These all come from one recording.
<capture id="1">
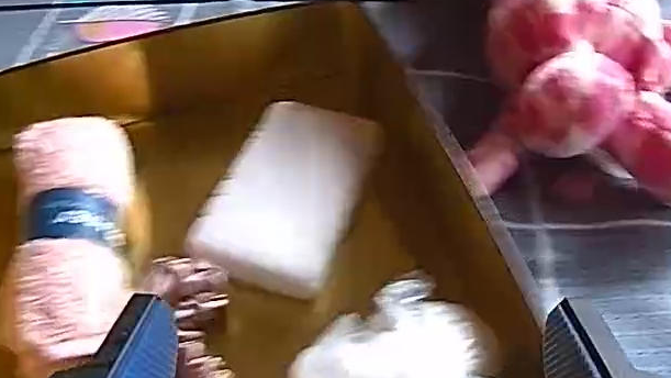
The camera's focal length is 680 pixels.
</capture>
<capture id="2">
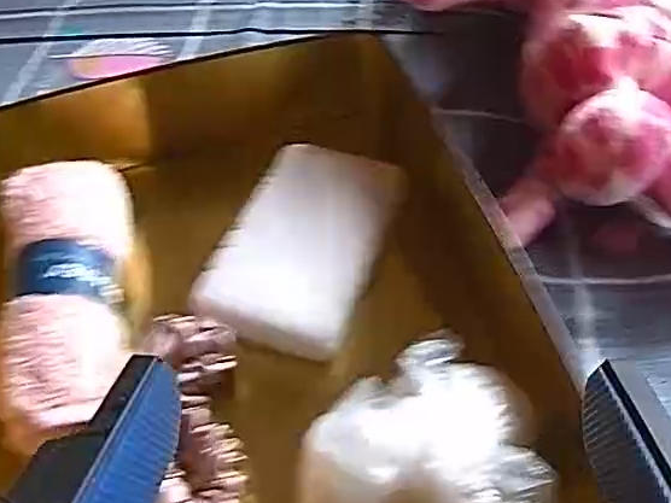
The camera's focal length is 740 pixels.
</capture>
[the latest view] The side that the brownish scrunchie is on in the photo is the left.
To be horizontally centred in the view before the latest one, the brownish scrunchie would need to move right.
